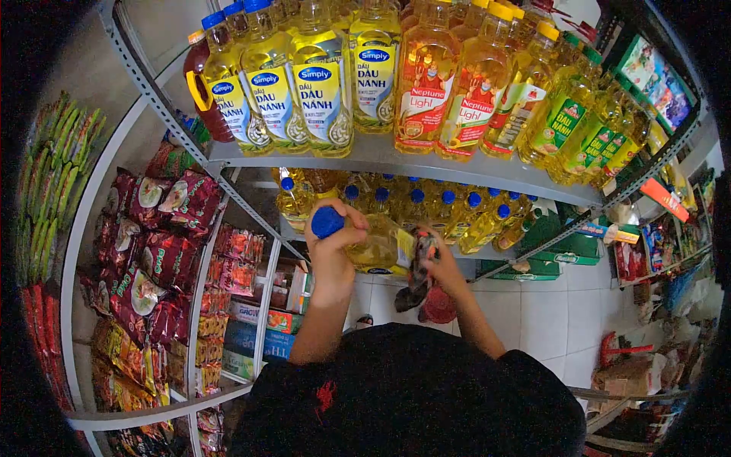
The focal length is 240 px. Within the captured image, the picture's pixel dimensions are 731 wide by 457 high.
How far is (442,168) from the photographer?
0.405m

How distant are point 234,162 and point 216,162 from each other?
0.151 feet

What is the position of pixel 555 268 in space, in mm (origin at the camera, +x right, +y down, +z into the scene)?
(1175, 242, 1154)

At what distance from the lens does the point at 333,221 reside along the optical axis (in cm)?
23.9

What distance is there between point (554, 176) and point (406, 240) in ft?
1.181

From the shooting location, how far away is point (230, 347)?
0.915m

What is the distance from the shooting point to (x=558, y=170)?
361mm

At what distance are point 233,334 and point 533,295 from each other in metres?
1.769

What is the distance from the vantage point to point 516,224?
0.681 metres

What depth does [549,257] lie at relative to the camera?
1112 mm

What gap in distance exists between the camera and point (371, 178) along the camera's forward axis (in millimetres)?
626

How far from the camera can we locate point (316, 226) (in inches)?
9.54

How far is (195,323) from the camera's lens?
1.412 feet

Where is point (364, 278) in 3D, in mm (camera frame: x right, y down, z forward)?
(-48, 278, 1334)

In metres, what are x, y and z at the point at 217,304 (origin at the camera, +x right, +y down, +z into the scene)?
(-0.586, 0.278, 0.712)
